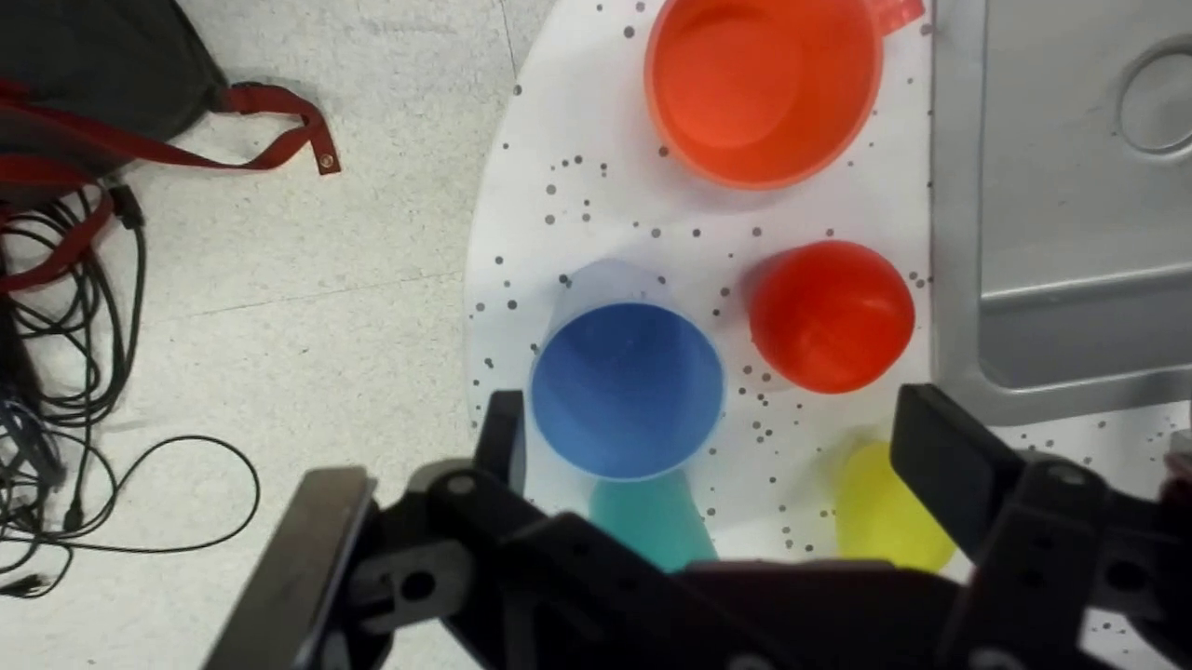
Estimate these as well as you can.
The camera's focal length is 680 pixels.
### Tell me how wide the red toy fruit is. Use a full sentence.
For the red toy fruit, the width is 1.8 inches.

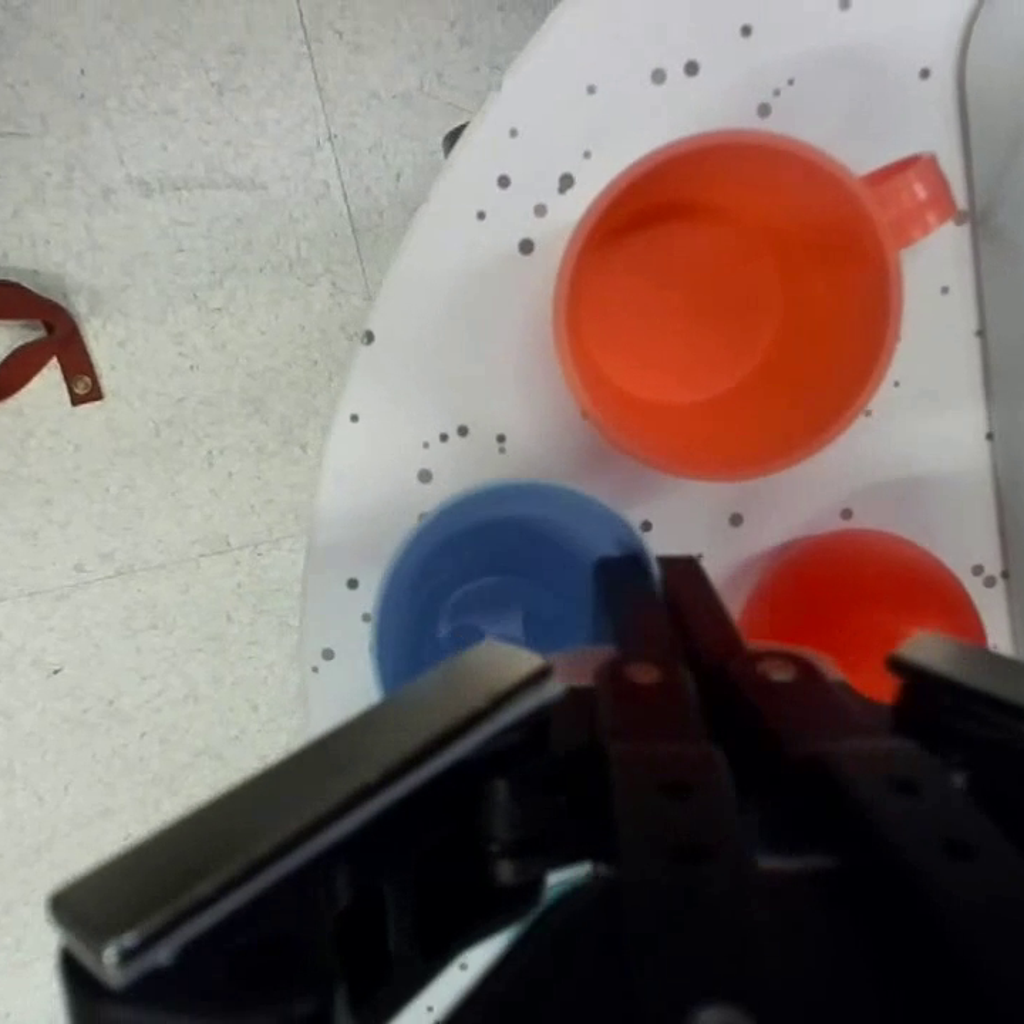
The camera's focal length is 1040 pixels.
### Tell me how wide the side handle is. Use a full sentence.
For the side handle, the width is 0.5 inches.

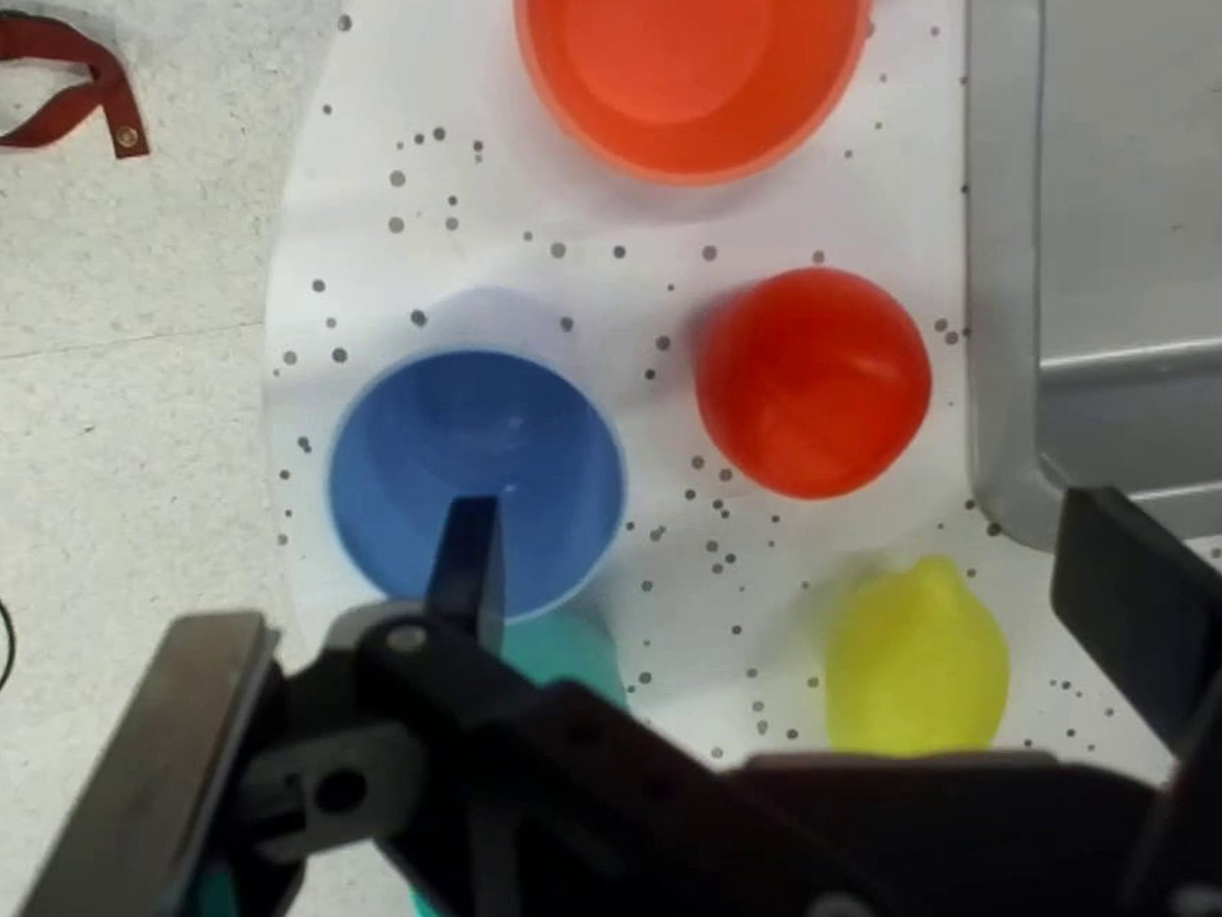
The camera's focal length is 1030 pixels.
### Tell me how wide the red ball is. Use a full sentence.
For the red ball, the width is 1.8 inches.

